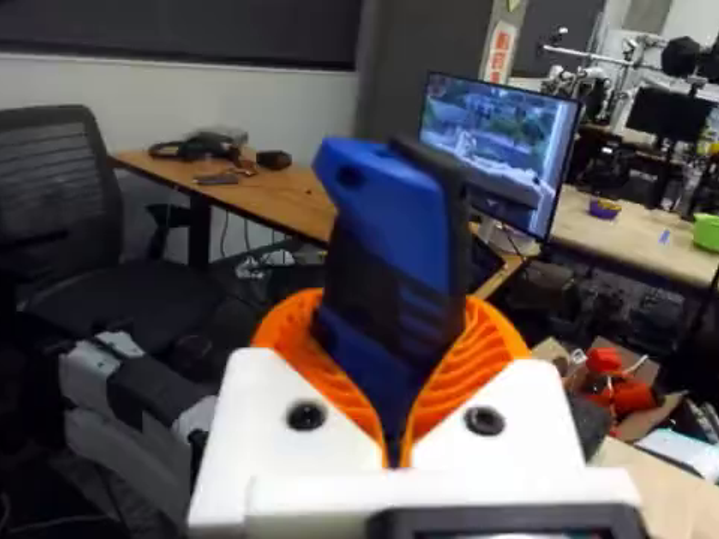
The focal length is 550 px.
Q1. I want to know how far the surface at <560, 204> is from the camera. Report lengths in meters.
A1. 2.36 meters

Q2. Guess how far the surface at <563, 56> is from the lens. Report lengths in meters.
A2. 5.23 meters

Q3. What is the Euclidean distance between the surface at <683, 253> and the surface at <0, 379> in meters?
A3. 2.50 meters

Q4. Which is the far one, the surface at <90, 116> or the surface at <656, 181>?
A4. the surface at <656, 181>

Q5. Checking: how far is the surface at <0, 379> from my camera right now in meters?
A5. 1.95 meters

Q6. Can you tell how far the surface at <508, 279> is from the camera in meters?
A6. 1.57 meters

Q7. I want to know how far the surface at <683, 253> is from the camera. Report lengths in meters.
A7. 2.01 meters

